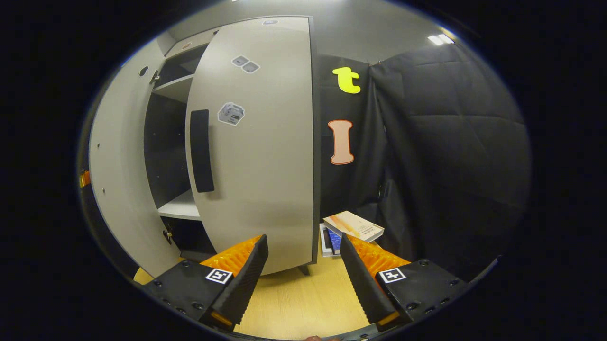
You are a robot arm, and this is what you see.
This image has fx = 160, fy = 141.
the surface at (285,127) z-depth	10.5 in
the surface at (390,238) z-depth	32.2 in
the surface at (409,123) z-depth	26.0 in
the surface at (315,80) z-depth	10.4 in
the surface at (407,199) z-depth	29.8 in
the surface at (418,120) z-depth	23.1 in
